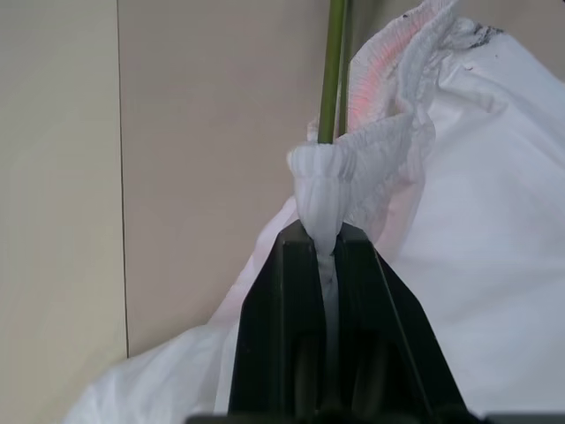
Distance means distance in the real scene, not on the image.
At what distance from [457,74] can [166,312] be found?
0.245 metres

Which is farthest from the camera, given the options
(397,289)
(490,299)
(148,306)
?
(148,306)

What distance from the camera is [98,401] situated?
8.70 inches

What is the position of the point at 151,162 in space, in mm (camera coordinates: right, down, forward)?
(-112, -46, 297)

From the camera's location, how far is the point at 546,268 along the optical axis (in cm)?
18.1

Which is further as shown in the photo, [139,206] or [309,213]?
[139,206]

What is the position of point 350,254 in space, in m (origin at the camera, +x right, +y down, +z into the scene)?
(0.014, 0.008, 0.070)

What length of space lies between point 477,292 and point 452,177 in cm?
6.6

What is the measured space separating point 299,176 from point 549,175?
0.181 metres

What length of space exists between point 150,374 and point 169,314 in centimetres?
4.2

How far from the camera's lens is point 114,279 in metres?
0.271

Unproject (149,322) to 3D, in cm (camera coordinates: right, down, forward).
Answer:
(-9.5, 7.7, 24.9)

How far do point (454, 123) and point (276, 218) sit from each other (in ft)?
0.400

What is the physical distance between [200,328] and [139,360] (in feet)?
0.156

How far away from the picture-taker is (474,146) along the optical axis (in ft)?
0.659

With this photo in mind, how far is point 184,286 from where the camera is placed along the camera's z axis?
0.810ft

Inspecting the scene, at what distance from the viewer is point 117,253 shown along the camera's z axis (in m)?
0.277

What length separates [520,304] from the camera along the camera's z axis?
0.178m

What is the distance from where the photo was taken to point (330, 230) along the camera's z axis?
76 millimetres

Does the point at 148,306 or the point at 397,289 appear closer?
the point at 397,289

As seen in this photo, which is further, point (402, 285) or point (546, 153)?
point (546, 153)

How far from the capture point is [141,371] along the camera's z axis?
217 mm

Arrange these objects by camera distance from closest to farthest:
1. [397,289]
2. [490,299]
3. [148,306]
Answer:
[397,289], [490,299], [148,306]
